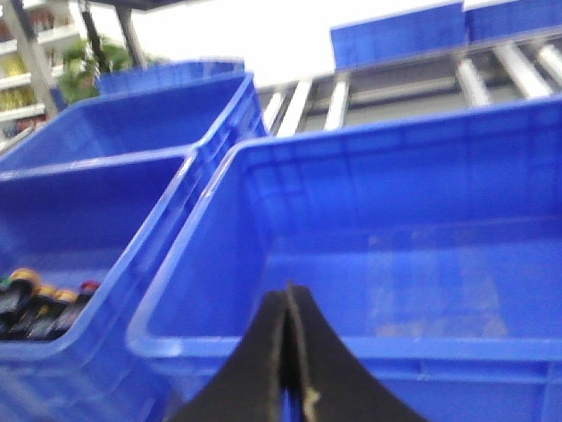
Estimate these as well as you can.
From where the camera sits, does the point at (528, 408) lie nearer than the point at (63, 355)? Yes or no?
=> yes
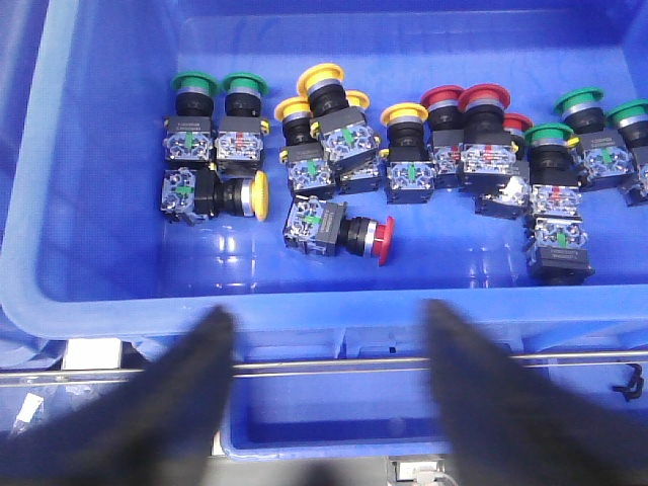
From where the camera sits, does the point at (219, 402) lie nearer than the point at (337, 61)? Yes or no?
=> yes
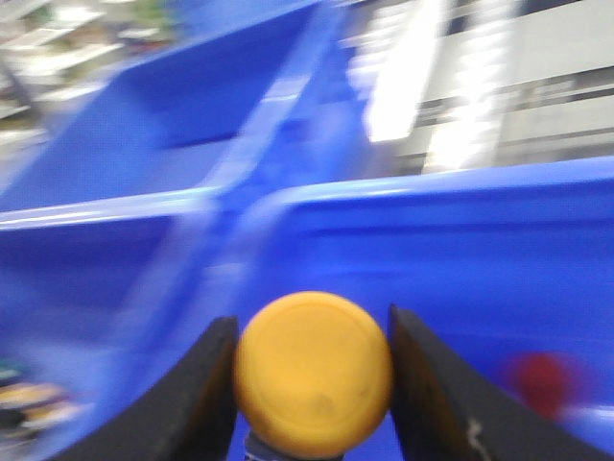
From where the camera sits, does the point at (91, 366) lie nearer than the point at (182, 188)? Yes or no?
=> yes
